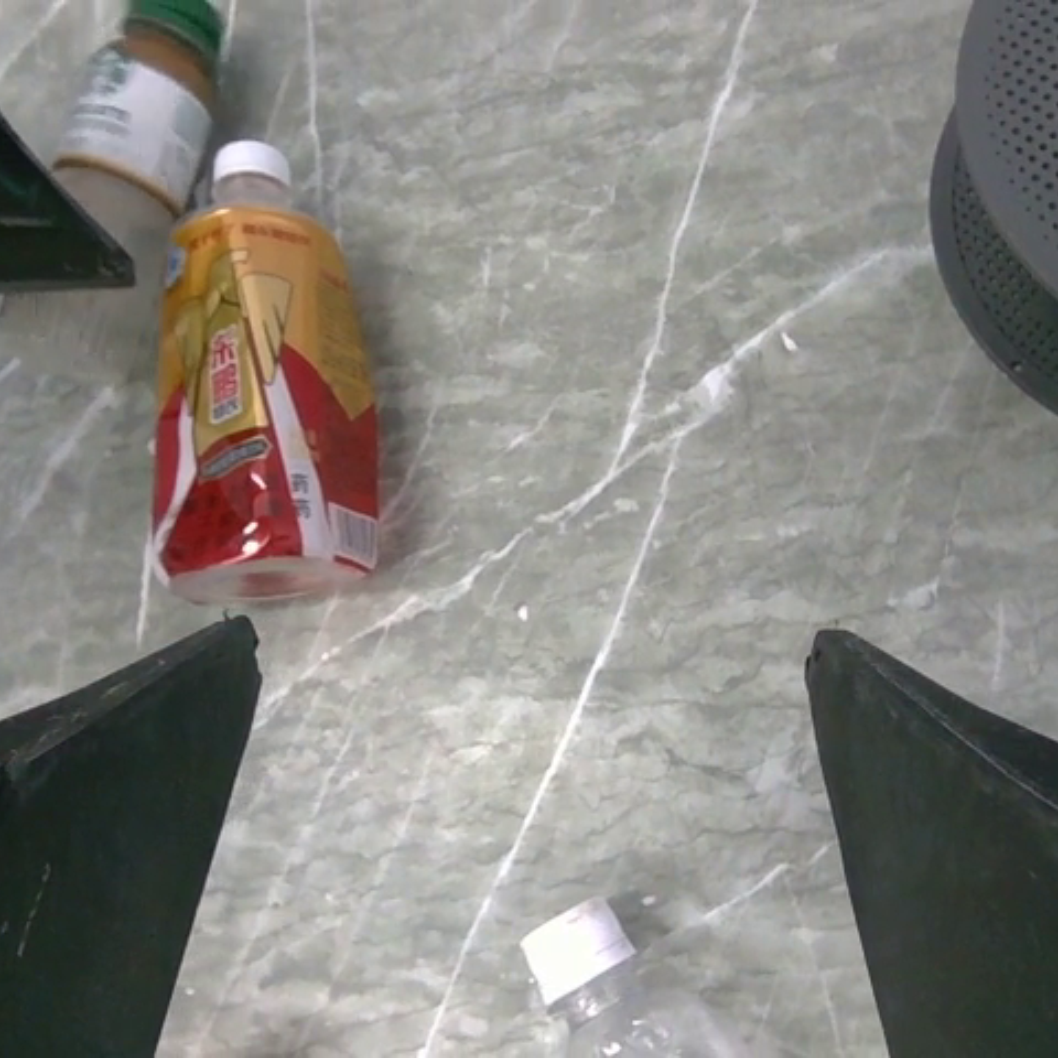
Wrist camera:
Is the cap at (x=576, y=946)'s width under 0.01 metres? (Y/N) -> N
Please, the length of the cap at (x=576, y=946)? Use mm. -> 29 millimetres
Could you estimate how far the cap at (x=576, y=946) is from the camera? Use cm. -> 28.2 centimetres
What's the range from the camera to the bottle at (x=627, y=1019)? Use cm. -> 30.7 centimetres
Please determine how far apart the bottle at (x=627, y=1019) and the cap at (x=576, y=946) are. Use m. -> 0.046 metres
